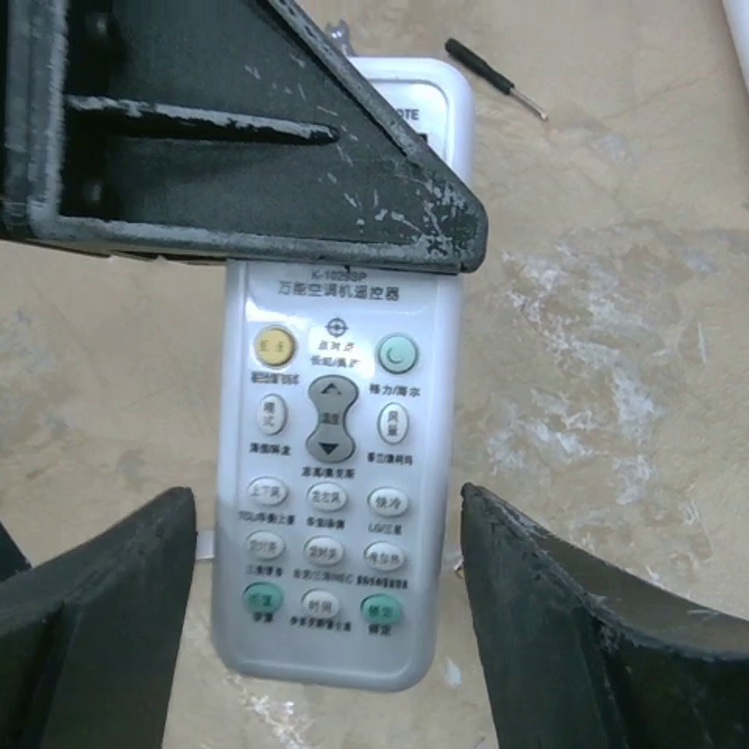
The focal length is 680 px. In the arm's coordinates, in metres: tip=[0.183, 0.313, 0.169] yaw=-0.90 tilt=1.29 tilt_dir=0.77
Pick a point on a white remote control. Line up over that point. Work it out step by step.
White remote control: at (340, 334)
Spot straight below the gripper: (328, 503)
Gap right in the picture ≈ 0.012 m
Gap up in the picture ≈ 0.026 m
Picture right, in the arm's axes = (cos(yaw), sin(yaw)) = (cos(-0.90), sin(-0.90)) = (0.622, -0.783)
Picture up, in the arm's axes = (-sin(yaw), cos(yaw)) = (0.783, 0.622)
Move = gap right × picture right + gap up × picture up = 0.012 × (0.622, -0.783) + 0.026 × (0.783, 0.622) = (0.028, 0.007) m
Target = tip + move = (0.183, 0.313) + (0.028, 0.007) = (0.211, 0.320) m
Distance to move = √(0.028² + 0.007²) = 0.029 m
Lined up before the move (within 0.02 m)? 0.029 ≥ 0.02, so no
